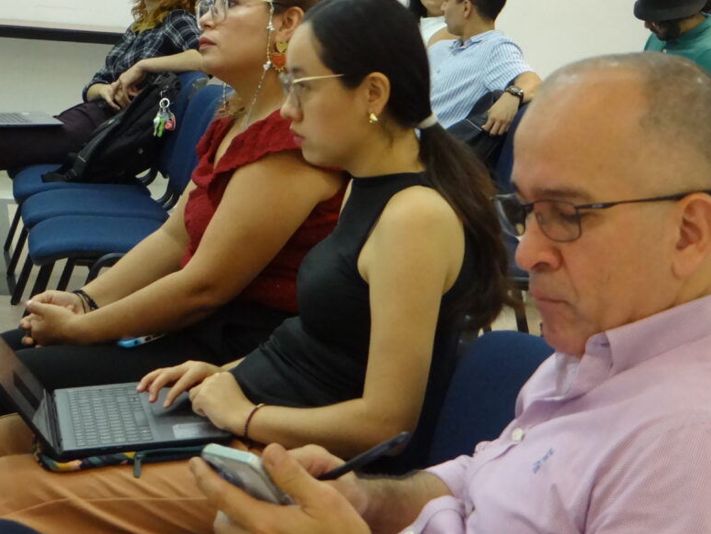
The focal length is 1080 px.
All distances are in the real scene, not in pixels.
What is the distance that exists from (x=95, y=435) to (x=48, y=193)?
211 cm

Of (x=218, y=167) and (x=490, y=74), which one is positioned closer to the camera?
(x=218, y=167)

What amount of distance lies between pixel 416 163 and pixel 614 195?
73 cm

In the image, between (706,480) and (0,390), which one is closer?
(706,480)

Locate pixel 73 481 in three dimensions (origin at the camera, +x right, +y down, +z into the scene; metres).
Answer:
(-0.41, 0.31, 1.58)

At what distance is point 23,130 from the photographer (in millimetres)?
4125

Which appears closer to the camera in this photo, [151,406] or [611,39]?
[151,406]

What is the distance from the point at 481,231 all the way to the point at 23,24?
4.61 metres

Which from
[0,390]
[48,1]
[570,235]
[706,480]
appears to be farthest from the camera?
[48,1]

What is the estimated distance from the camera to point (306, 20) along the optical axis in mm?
1787

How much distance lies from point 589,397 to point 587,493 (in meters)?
0.12

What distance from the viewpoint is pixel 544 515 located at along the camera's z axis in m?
1.05

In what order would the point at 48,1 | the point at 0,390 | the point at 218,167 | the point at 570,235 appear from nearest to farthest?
the point at 570,235 → the point at 0,390 → the point at 218,167 → the point at 48,1

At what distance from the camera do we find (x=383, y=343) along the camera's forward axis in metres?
1.53

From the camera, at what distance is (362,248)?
165cm

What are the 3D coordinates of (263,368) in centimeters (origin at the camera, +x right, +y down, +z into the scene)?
(-15, 17, 179)

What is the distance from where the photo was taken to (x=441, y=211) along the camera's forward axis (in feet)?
5.26

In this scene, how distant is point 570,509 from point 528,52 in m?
6.13

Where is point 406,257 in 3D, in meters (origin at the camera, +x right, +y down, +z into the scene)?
(0.07, -0.01, 1.54)

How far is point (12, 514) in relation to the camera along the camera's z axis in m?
1.56

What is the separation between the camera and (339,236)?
1711 mm

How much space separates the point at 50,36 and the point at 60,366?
3926 millimetres

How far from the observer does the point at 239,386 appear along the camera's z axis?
1.76 meters
